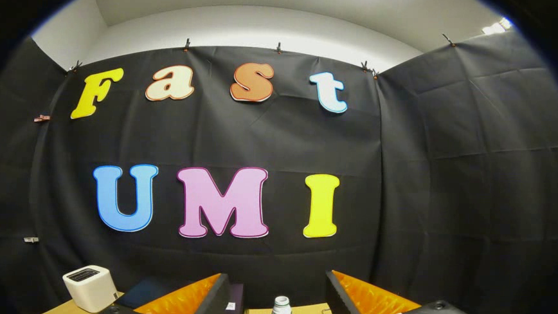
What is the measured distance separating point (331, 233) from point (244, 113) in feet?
2.382

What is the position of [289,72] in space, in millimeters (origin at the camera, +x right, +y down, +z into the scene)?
(56, -535, 1069)

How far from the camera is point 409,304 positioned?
0.065m

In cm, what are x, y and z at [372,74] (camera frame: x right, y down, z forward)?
(62.0, -66.6, 123.2)

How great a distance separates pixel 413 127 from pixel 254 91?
806 millimetres

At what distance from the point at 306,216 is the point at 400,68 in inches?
43.15

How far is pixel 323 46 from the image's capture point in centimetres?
125.6

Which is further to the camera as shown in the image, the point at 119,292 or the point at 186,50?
the point at 186,50

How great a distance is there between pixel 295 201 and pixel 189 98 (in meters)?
0.733

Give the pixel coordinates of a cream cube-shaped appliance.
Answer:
(90, 287)

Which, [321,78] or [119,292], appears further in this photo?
[321,78]

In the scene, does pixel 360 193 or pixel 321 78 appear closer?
pixel 360 193

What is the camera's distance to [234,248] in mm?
747

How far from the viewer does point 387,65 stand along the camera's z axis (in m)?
1.328

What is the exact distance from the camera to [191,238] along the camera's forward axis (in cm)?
72.4

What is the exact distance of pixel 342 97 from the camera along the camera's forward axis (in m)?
1.090

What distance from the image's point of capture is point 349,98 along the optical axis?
109.9 cm

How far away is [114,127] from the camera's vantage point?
2.594 feet
